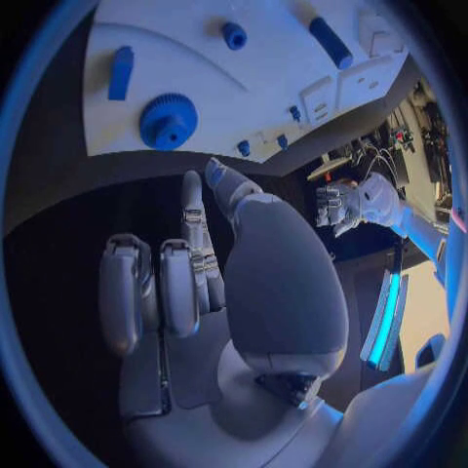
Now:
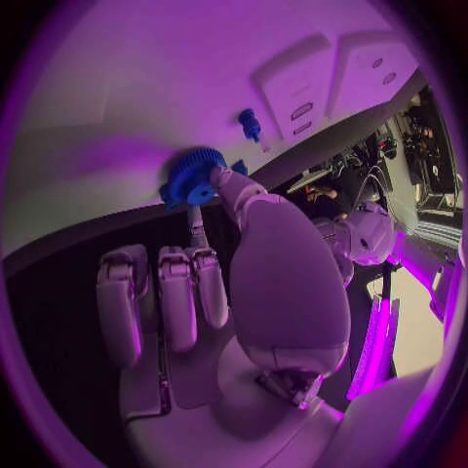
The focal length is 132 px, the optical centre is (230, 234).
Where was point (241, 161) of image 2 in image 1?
[283, 135]
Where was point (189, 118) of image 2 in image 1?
[272, 106]
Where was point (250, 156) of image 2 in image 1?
[290, 132]
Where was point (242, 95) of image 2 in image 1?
[294, 99]
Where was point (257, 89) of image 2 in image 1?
[301, 97]
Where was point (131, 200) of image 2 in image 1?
[222, 146]
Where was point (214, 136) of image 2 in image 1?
[277, 117]
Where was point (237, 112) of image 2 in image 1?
[290, 107]
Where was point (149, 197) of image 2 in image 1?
[230, 148]
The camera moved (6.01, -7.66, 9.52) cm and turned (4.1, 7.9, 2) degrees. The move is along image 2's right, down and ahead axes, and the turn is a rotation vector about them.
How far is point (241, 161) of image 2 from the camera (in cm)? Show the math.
Match in image 1: (283, 135)
Lens distortion: too large to triangulate
Estimated depth ≈ 16.8 cm
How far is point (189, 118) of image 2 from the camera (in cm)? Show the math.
Match in image 1: (272, 106)
Lens distortion: too large to triangulate
Estimated depth ≈ 7.0 cm
